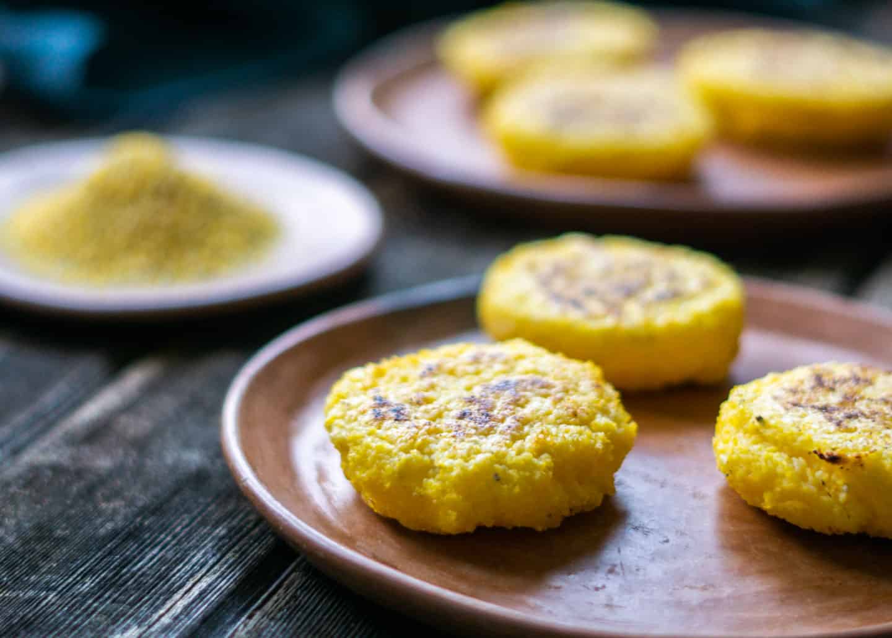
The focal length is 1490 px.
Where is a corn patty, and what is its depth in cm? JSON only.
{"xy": [478, 436], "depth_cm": 35.5}
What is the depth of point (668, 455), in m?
0.385
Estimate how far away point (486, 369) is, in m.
0.382
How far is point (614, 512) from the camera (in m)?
0.363
